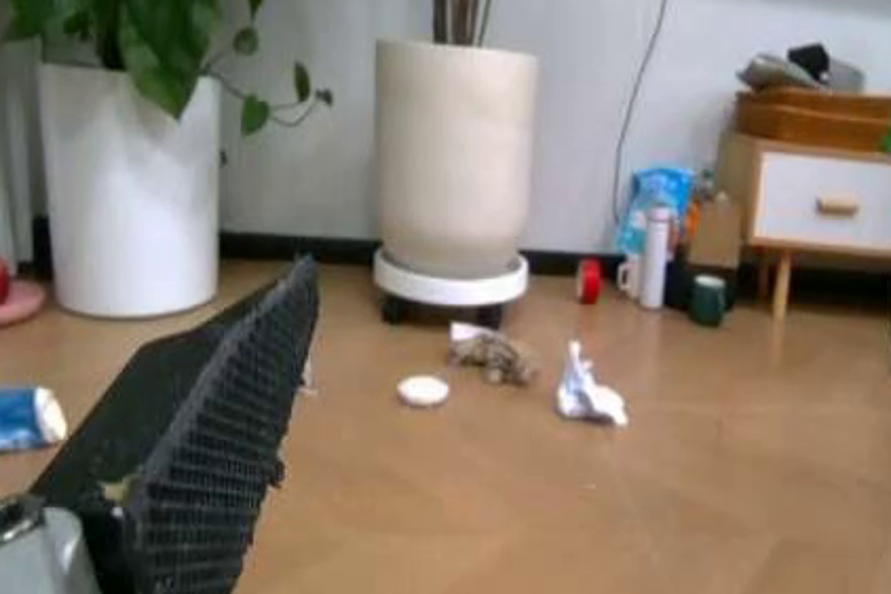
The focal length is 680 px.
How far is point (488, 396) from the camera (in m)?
1.31
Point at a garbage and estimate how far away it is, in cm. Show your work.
Pixel: (476, 345)
Opposite edges: (450, 335), (534, 377)
Size in pixels = √((534 − 450)² + (377 − 335)²) = 94 px
Real size ≈ 20.0 cm
Depth = focal length × real size / size in pixels = 680 × 20.0 / 94 = 144.7 cm
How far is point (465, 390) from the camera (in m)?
1.33
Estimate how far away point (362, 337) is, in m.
1.52
